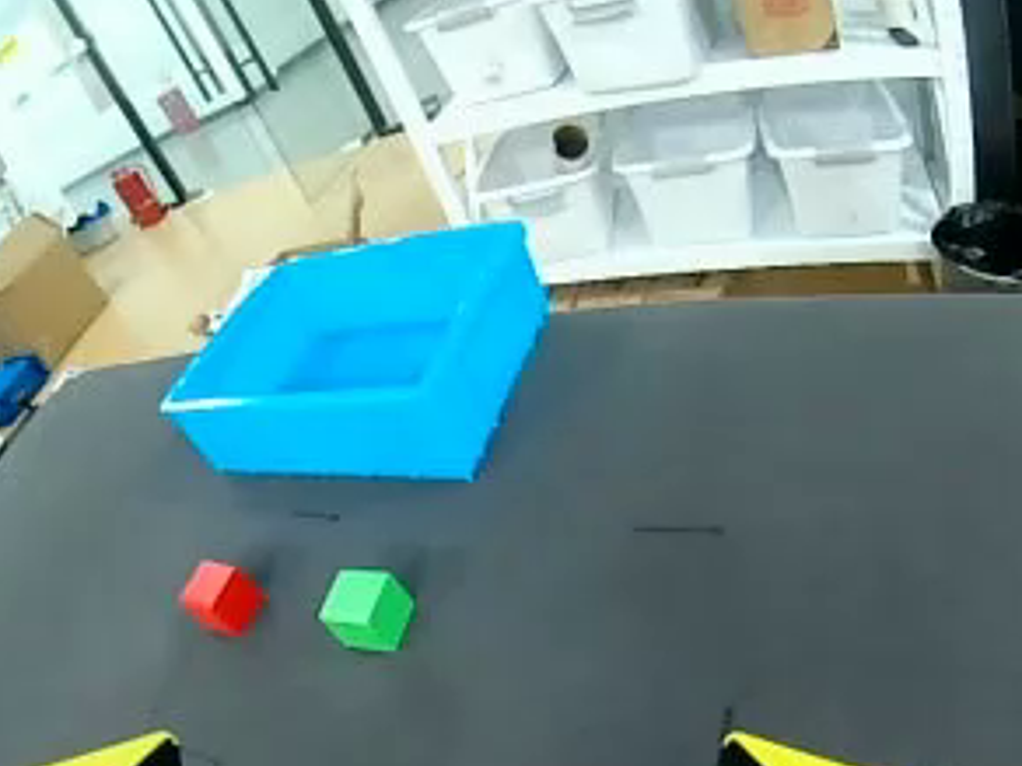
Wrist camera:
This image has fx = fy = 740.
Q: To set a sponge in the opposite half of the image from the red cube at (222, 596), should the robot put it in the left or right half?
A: right
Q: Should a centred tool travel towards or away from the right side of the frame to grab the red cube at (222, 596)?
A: away from
